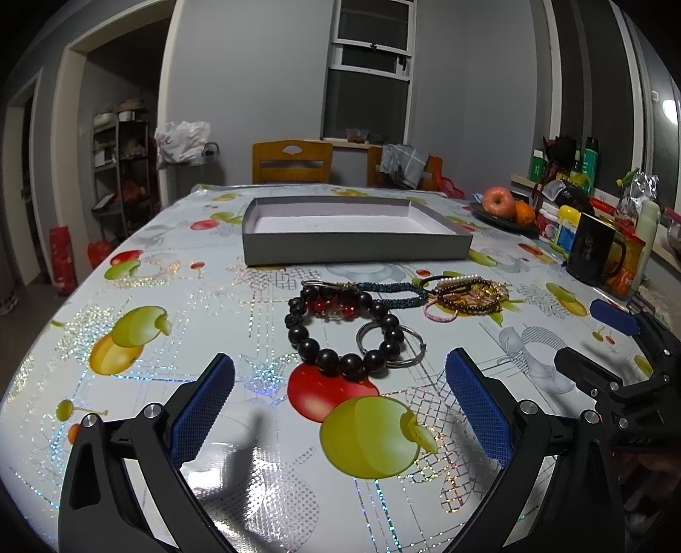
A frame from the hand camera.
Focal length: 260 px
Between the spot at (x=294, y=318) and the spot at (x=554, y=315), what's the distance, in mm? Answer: Best guess: 282 mm.
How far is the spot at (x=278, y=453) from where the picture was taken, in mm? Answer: Approximately 106 mm.
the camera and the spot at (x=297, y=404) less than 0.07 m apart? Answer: No.
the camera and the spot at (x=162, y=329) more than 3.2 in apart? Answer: Yes.
